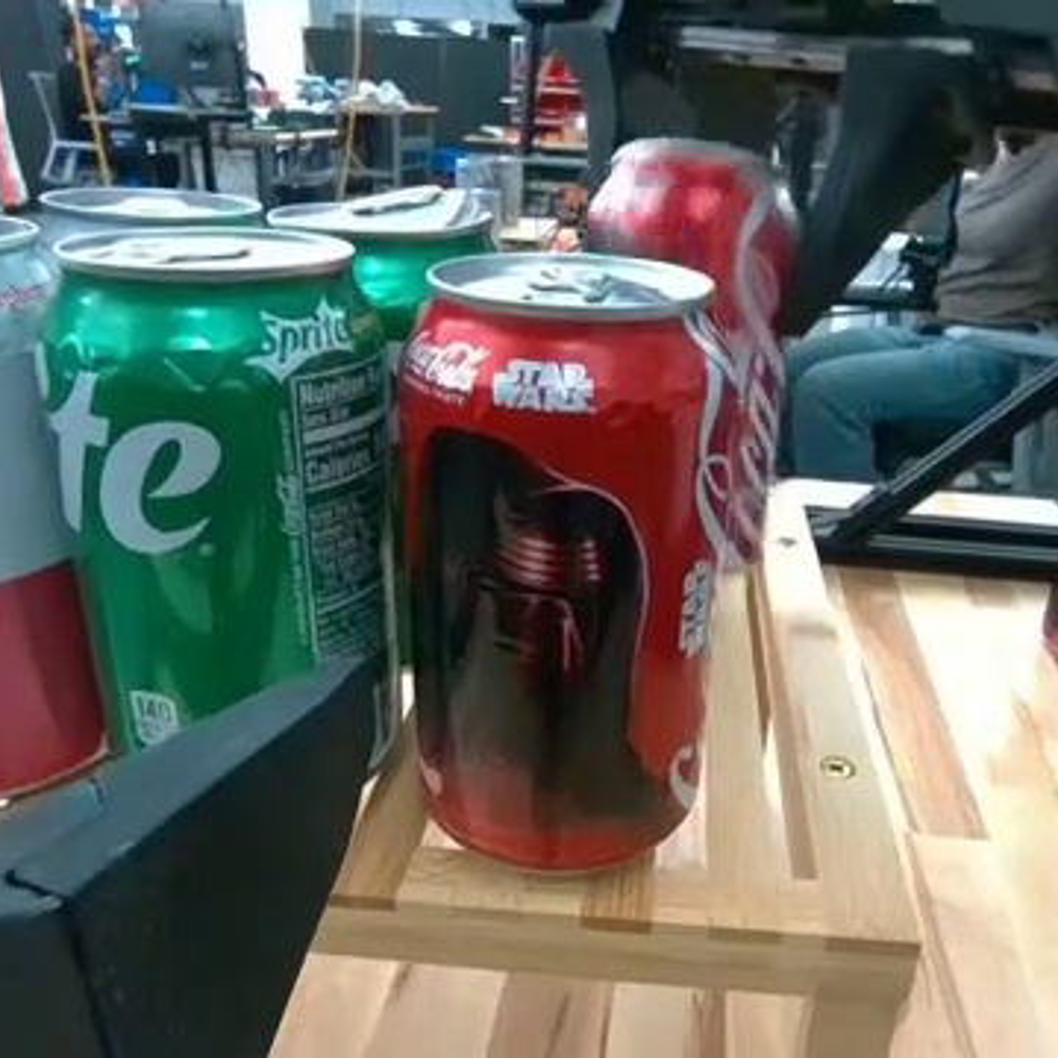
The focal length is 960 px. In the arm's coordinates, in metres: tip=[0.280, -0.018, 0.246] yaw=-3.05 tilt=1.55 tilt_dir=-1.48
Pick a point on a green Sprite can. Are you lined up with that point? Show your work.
Green Sprite can: at (224, 471)
Spot straight below the gripper: below the image
Gap right in the image ≈ -0.085 m
Gap up in the image ≈ 0.064 m
Image right, in the arm's axes = (cos(yaw), sin(yaw)) = (cos(-3.05), sin(-3.05)) = (-0.996, -0.091)
Image up, in the arm's axes = (-sin(yaw), cos(yaw)) = (0.091, -0.996)
Move = gap right × image right + gap up × image up = -0.085 × (-0.996, -0.091) + 0.064 × (0.091, -0.996) = (0.090, -0.056) m
Target = tip + move = (0.280, -0.018) + (0.090, -0.056) = (0.370, -0.074) m
Length of the move = √(0.090² + (-0.056)²) = 0.106 m
Lined up (within 0.02 m)? 0.106 ≥ 0.02, so no
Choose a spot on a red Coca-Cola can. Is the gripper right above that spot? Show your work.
Red Coca-Cola can: at (562, 559)
Spot straight below the gripper: below the image
Gap right in the image ≈ -0.024 m
Gap up in the image ≈ 0.054 m
Image right, in the arm's axes = (cos(yaw), sin(yaw)) = (cos(-3.05), sin(-3.05)) = (-0.996, -0.091)
Image up, in the arm's axes = (-sin(yaw), cos(yaw)) = (0.091, -0.996)
Move = gap right × image right + gap up × image up = -0.024 × (-0.996, -0.091) + 0.054 × (0.091, -0.996) = (0.029, -0.052) m
Target = tip + move = (0.280, -0.018) + (0.029, -0.052) = (0.309, -0.070) m
Length of the move = √(0.029² + (-0.052)²) = 0.060 m
Lined up (within 0.02 m)? 0.060 ≥ 0.02, so no
